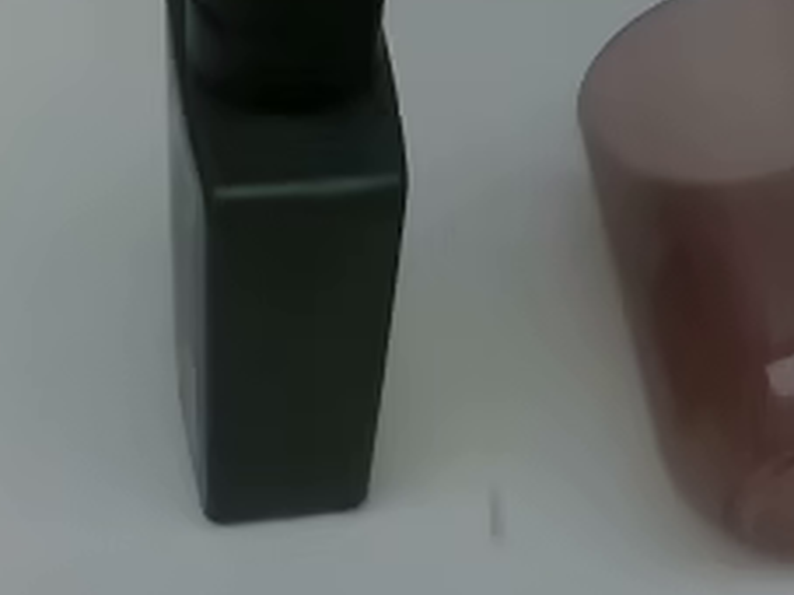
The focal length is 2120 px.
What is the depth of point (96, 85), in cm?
48.7
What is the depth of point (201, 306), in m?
0.352
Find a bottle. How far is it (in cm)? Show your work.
Position in the image: (292, 176)
Opposite edges: (174, 175), (405, 168)
Apparent size = sqrt((405 - 174)**2 + (175 - 168)**2) = 231 px
Physical size ~ 3.6 cm
Depth = focal length * physical size / apparent size = 2120 * 3.6 / 231 = 33.0 cm
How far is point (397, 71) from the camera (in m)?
0.493
